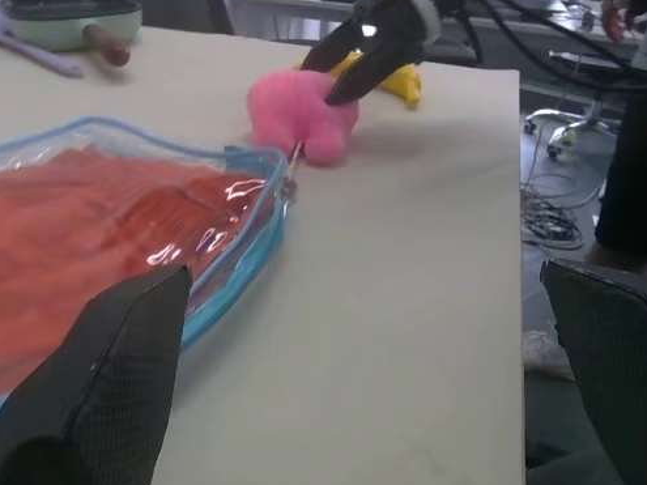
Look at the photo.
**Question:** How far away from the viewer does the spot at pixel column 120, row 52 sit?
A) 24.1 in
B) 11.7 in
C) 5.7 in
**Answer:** A

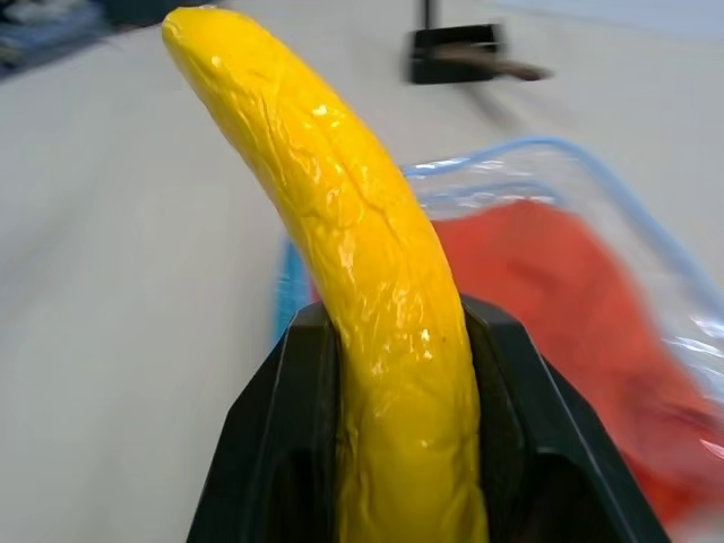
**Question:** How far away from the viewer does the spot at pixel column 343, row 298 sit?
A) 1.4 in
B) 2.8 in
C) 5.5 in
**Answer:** B

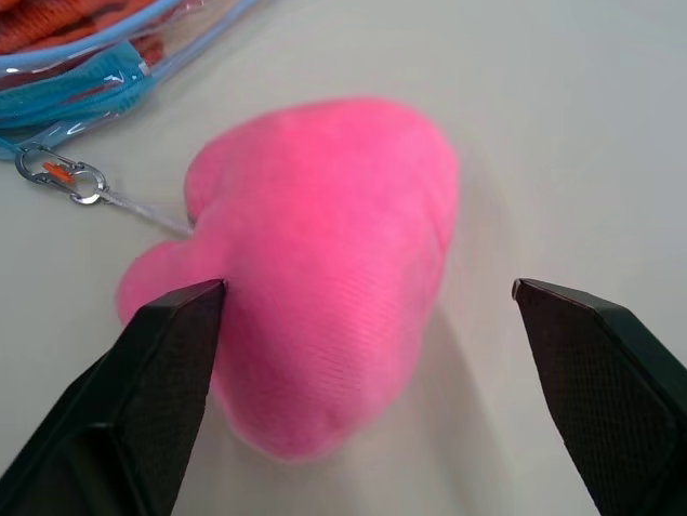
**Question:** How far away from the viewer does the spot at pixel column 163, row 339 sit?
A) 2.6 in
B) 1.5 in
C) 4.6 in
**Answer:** A

